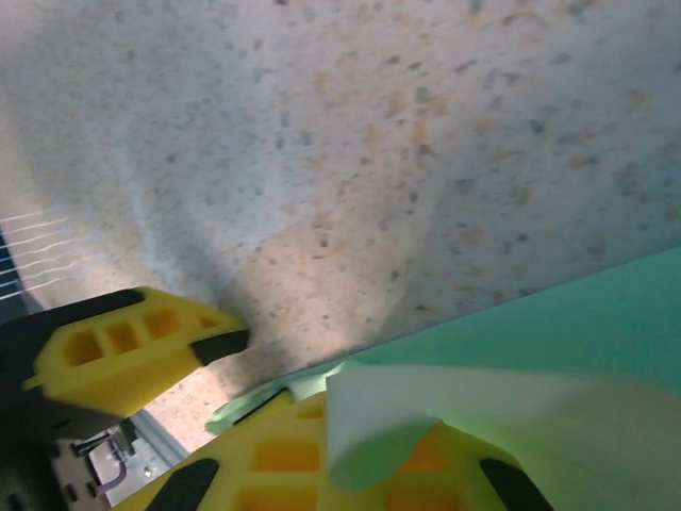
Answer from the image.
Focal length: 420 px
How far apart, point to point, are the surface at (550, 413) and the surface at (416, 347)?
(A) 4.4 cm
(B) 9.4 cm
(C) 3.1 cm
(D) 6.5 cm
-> C
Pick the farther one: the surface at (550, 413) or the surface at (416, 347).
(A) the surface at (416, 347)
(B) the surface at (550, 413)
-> A
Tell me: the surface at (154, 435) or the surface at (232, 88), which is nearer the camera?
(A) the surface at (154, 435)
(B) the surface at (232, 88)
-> B
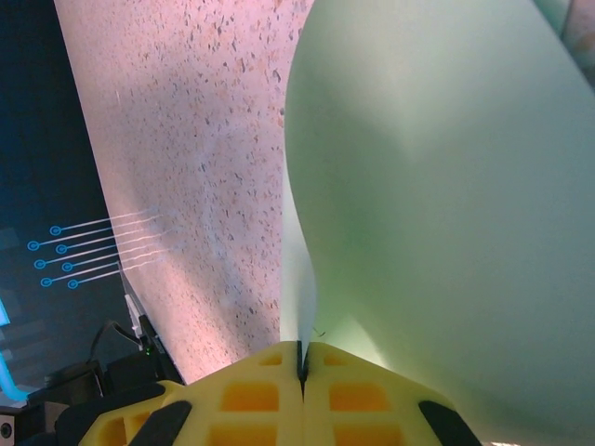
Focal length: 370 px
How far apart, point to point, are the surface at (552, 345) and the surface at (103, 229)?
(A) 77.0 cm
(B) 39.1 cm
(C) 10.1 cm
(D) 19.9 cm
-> A
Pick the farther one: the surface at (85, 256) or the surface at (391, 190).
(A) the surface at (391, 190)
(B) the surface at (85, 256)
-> B
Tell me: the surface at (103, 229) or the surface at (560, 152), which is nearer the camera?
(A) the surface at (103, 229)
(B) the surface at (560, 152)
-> B
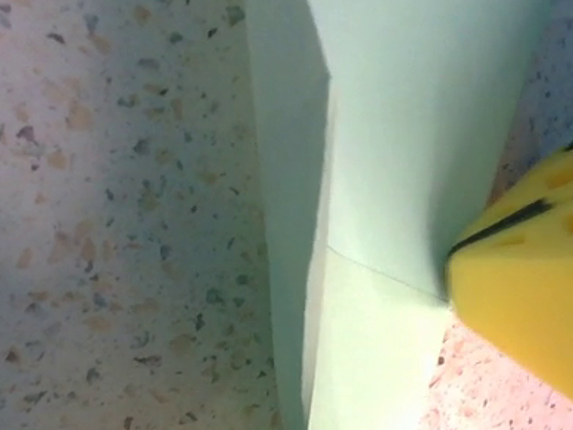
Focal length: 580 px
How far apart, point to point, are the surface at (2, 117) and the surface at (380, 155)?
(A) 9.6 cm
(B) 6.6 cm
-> B
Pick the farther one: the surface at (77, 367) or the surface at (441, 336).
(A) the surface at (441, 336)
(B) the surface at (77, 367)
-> A
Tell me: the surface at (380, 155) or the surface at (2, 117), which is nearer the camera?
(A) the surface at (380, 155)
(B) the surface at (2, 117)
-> B
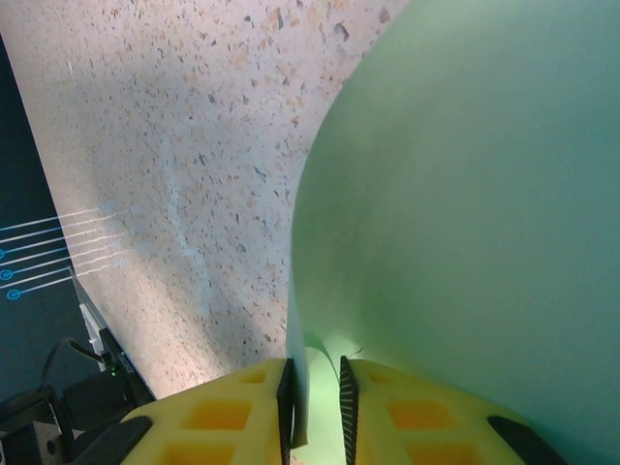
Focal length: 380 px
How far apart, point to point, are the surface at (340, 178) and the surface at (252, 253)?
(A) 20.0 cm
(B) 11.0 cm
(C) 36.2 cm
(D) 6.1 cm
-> D
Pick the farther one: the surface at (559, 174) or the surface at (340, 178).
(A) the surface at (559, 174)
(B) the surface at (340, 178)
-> B
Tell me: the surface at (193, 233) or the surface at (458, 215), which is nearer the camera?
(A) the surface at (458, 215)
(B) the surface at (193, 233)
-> A
